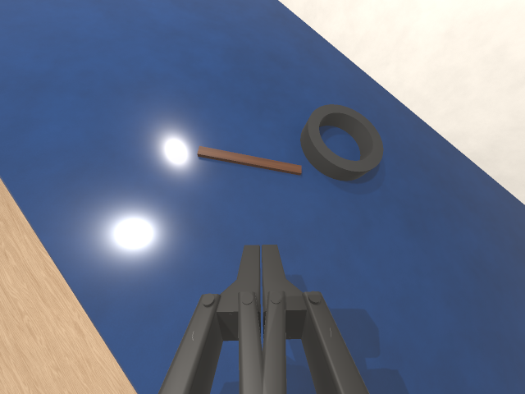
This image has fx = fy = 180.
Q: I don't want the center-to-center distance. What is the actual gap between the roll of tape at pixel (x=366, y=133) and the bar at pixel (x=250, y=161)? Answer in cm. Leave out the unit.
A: 1.7
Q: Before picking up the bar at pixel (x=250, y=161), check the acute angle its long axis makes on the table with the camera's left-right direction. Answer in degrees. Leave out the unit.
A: 5
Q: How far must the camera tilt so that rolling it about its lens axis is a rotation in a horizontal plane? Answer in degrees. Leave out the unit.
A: 25
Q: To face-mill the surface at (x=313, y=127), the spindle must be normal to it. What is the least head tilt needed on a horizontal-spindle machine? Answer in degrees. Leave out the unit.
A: 90
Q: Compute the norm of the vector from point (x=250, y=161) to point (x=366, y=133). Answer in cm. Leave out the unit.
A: 16.6
